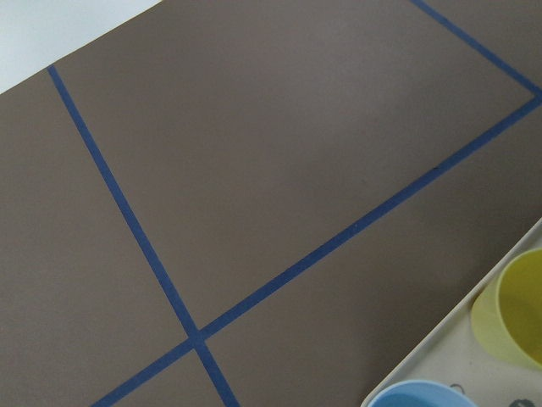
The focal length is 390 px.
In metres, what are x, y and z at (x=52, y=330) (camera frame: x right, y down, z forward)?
(-0.198, 0.113, 0.356)

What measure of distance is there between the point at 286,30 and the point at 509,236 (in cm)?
32.2

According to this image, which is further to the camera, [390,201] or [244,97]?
[244,97]

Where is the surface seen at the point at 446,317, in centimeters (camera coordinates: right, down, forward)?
(13.6, 8.7, 30.5)

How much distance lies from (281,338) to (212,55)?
1.071ft

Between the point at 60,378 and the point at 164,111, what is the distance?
0.280m

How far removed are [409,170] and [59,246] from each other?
0.347 meters

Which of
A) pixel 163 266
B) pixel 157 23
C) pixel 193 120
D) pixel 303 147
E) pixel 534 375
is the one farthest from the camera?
pixel 157 23

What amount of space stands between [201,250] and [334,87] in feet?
0.720

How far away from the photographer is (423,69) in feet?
1.353

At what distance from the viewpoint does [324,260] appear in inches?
13.64

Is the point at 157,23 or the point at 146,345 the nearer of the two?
the point at 146,345

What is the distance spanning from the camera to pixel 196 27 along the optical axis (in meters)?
0.485

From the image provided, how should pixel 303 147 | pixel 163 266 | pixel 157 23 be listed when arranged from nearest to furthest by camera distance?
pixel 163 266, pixel 303 147, pixel 157 23

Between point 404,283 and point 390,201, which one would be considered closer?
point 404,283

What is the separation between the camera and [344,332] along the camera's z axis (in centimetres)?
32.0

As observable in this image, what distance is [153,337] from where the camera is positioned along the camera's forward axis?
0.341 metres

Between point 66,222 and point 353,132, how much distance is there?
0.996ft

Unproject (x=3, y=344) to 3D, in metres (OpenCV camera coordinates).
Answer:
(-0.244, 0.126, 0.357)

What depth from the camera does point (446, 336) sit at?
1.006ft

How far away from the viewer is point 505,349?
253 mm

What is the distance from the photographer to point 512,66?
0.398 meters

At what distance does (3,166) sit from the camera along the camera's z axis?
0.440m
